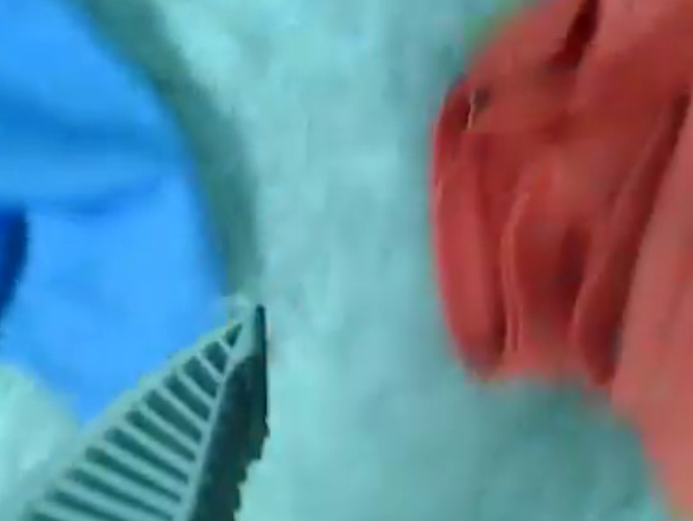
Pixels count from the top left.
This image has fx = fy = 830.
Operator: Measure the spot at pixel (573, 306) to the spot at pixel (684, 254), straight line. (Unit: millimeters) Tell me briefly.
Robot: Approximately 30 millimeters.
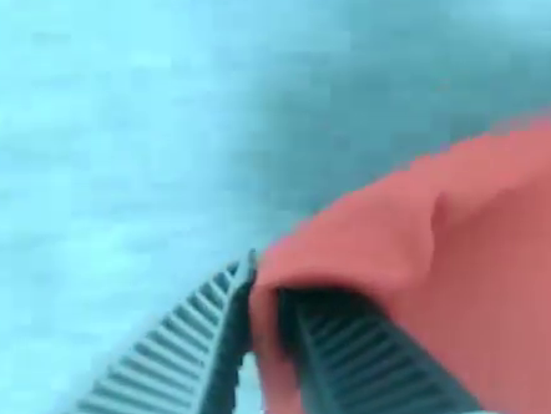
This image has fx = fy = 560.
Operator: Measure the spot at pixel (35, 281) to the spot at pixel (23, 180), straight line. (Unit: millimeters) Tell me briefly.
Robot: Approximately 29 millimeters.
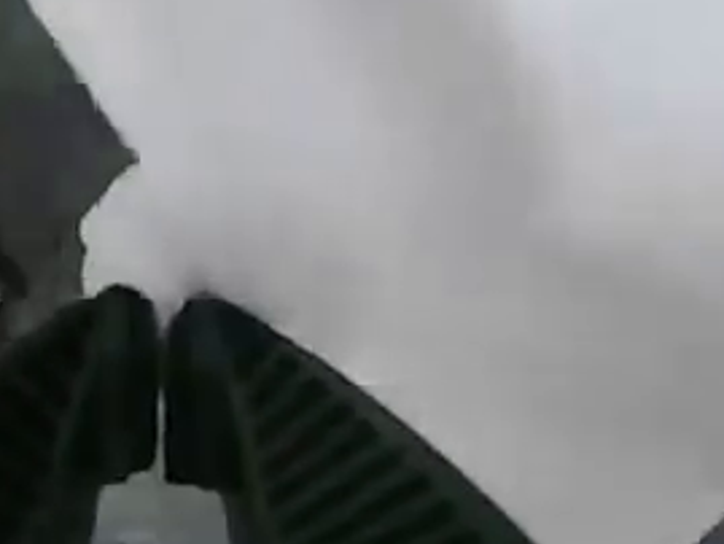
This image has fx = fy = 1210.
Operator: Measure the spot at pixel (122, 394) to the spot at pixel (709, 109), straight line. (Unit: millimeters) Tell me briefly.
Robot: Approximately 83 millimeters.
